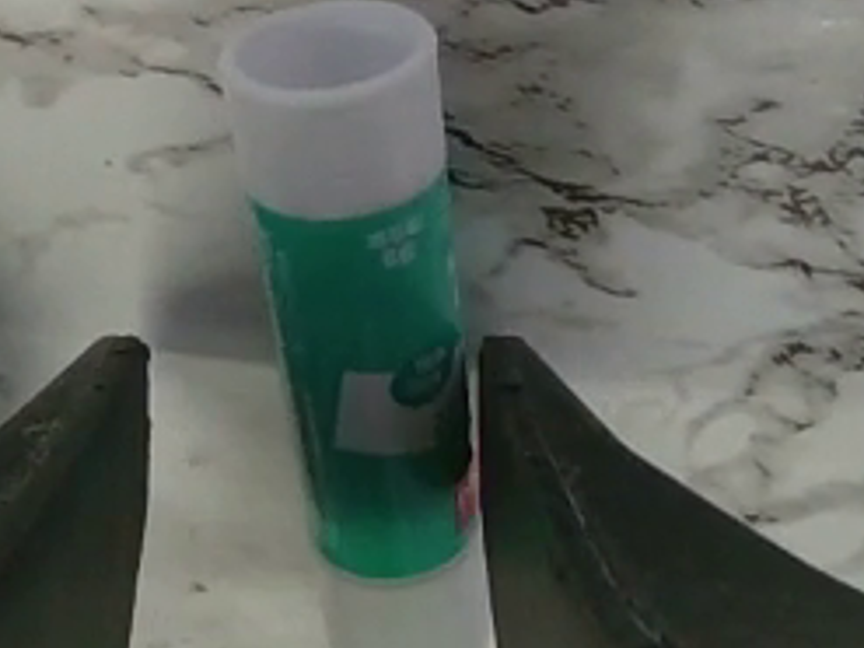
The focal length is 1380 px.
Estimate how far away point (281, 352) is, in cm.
14.0
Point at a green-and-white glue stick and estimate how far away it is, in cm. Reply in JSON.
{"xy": [330, 82], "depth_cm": 12.1}
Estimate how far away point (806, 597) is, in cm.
8.0
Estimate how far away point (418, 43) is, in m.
0.123
